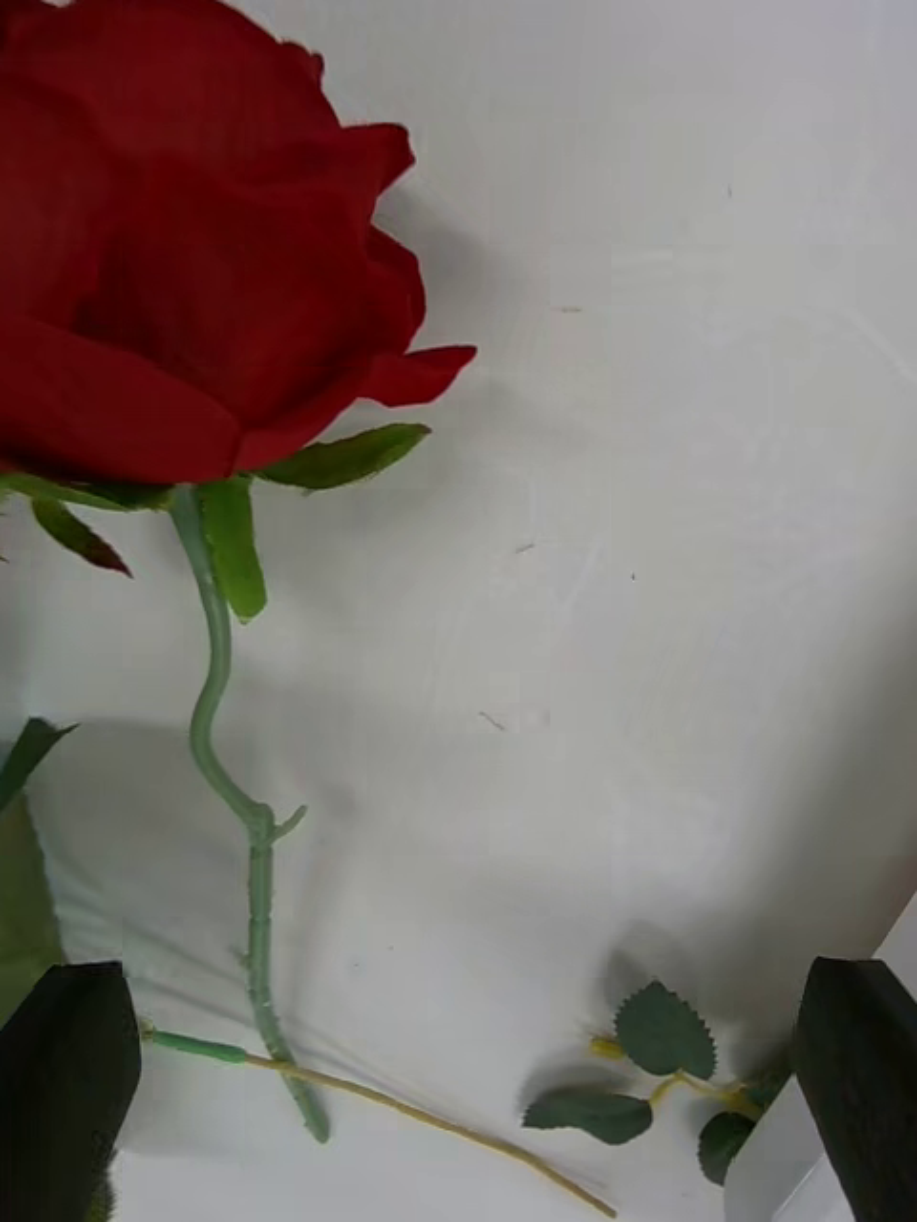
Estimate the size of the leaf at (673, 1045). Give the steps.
Real size: about 3.1 cm
Edges: (627, 999), (705, 1077)
Size in pixels = sqrt((705 - 627)^2 + (1077 - 999)^2) = 110 px
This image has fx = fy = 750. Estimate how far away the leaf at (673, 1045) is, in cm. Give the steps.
Distance from the camera = focal length * real size / size in pixels = 750 * 3.1 / 110 = 21.1 cm
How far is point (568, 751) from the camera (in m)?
0.182
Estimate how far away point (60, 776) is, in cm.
20.8
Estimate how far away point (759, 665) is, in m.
0.166
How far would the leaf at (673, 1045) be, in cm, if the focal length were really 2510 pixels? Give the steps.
Distance from the camera = focal length * real size / size in pixels = 2510 * 3.1 / 110 = 70.7 cm
